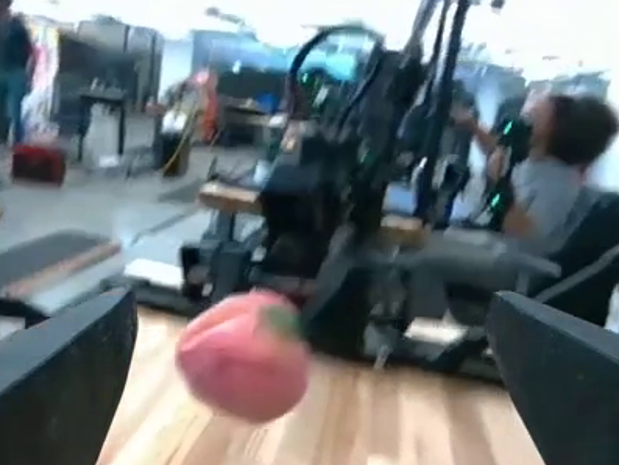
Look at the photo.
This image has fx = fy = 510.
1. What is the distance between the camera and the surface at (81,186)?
approx. 16.1 ft
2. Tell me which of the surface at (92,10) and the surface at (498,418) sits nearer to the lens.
the surface at (498,418)
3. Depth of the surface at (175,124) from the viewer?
approx. 17.7 ft
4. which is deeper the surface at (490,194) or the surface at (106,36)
the surface at (106,36)
